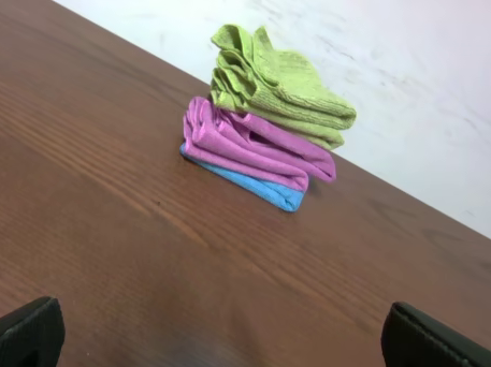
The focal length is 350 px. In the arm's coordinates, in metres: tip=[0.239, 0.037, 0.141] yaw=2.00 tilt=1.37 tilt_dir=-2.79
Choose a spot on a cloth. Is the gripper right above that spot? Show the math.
Cloth: at (286, 197)
Spot straight below the gripper: below the picture
Offset right in the picture ≈ 0.139 m
Offset up in the picture ≈ 0.267 m
Picture right, in the arm's axes = (cos(yaw), sin(yaw)) = (cos(2.00), sin(2.00)) = (-0.416, 0.909)
Picture up, in the arm's axes = (-sin(yaw), cos(yaw)) = (-0.909, -0.416)
Move = offset right × picture right + offset up × picture up = 0.139 × (-0.416, 0.909) + 0.267 × (-0.909, -0.416) = (-0.301, 0.015) m
Goal = tip + move = (0.239, 0.037) + (-0.301, 0.015) = (-0.062, 0.052) m
Length of the move = √((-0.301)² + 0.015²) = 0.301 m
Lined up (within 0.02 m)? 0.301 ≥ 0.02, so no
